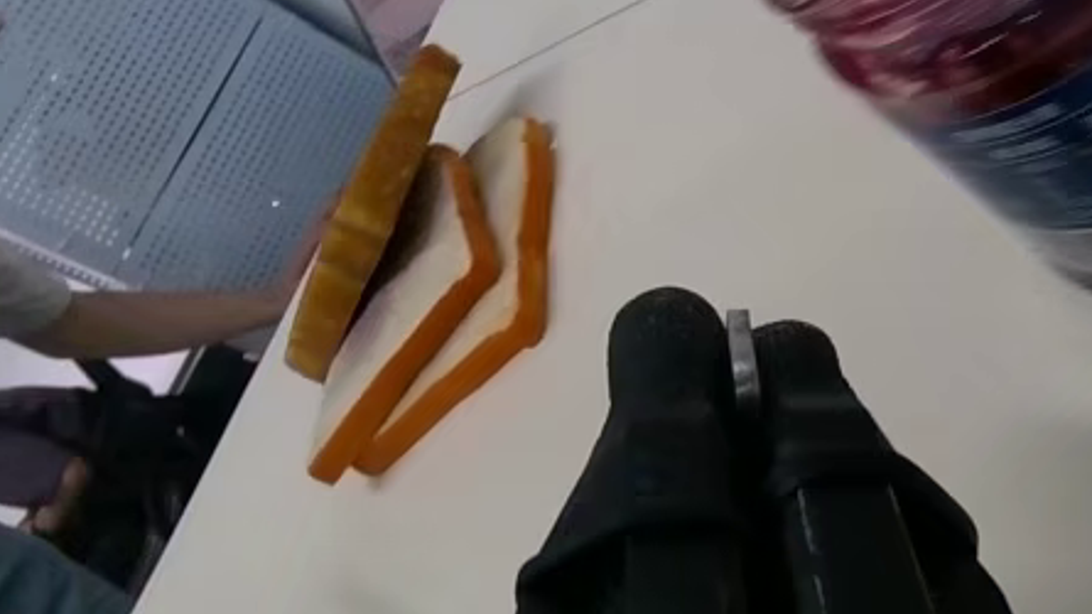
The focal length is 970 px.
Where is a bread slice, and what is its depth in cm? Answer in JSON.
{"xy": [366, 214], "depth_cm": 34.0}
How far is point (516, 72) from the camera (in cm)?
45.3
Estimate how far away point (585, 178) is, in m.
0.336
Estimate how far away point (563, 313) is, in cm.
30.1
